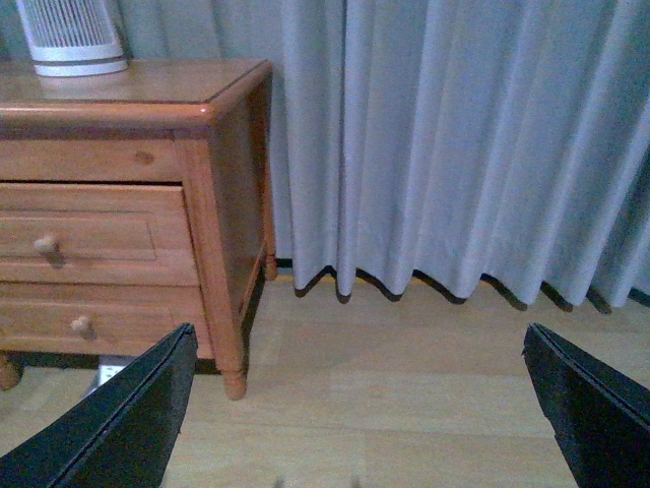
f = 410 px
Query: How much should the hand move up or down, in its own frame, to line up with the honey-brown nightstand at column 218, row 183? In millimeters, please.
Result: down 106 mm
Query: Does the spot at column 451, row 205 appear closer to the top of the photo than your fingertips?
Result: yes
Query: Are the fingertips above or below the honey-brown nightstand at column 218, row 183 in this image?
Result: below
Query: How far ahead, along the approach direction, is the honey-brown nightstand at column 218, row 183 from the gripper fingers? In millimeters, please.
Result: 383 mm
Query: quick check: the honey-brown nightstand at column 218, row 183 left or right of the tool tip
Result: left
